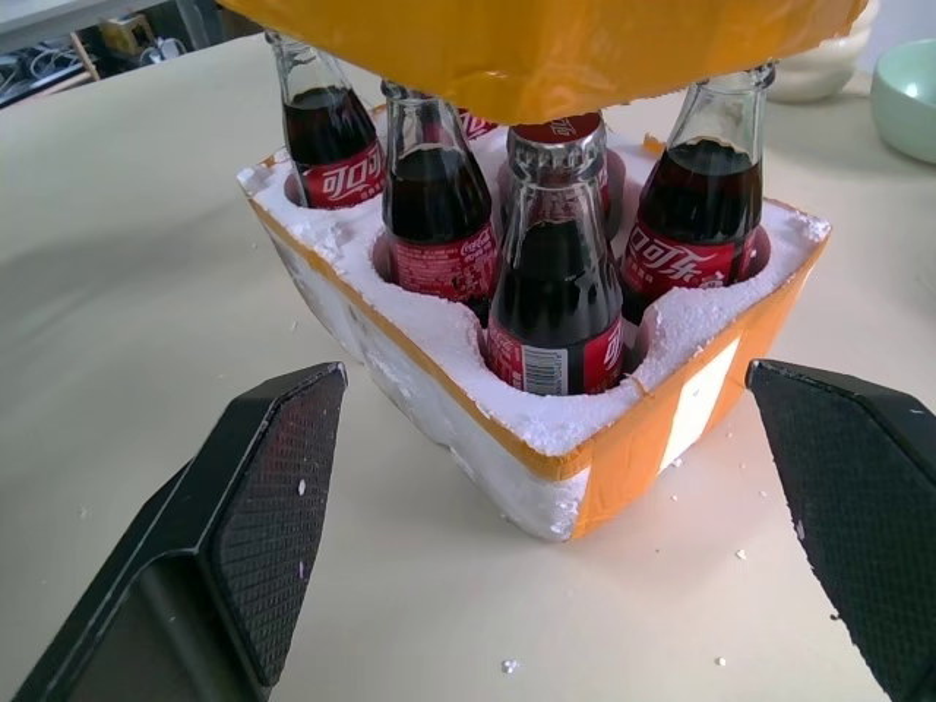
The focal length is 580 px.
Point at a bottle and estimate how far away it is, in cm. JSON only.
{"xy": [332, 145], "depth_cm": 29.1}
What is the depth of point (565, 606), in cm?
24.0
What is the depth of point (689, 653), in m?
0.223
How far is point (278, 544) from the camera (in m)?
0.071
